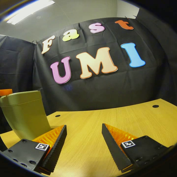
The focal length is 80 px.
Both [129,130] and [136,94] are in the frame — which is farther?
[136,94]

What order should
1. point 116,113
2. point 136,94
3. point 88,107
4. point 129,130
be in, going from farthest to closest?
point 88,107
point 136,94
point 116,113
point 129,130

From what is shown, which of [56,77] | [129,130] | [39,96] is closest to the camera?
[129,130]

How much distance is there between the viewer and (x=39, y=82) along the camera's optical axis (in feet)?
3.10

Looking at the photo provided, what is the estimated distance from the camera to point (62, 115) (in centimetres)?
72.4

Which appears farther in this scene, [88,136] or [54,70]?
[54,70]

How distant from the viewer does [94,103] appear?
0.77 m

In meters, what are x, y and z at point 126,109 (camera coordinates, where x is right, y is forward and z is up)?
(0.308, 0.577, -0.182)

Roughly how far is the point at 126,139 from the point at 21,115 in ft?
1.08

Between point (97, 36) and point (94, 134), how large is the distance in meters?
0.98

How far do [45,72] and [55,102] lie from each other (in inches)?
18.63

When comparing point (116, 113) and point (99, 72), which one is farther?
point (99, 72)

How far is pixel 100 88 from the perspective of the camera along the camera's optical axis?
73.5 centimetres

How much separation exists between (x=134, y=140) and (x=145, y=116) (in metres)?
0.43

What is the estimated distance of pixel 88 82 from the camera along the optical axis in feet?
2.53

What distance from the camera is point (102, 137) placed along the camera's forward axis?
0.960ft

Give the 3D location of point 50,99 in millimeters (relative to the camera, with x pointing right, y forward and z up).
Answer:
(-484, 940, -150)

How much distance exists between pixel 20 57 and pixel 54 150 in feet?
4.37

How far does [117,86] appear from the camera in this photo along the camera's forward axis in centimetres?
68.4

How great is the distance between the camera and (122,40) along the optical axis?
0.64m

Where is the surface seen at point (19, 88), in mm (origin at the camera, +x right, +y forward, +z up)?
(-894, 776, 39)

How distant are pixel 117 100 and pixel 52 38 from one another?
1.26 meters

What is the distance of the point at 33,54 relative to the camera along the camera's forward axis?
1.00m
